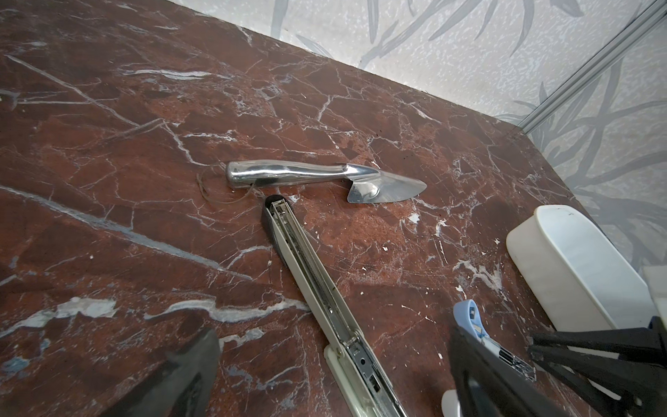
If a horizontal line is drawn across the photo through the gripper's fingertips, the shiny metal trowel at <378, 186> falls above it.
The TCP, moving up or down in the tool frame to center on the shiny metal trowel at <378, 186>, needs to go 29mm down.
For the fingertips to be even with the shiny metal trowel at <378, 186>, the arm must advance 230mm.
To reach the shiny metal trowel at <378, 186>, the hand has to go right.
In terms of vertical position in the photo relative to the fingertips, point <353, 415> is further down.
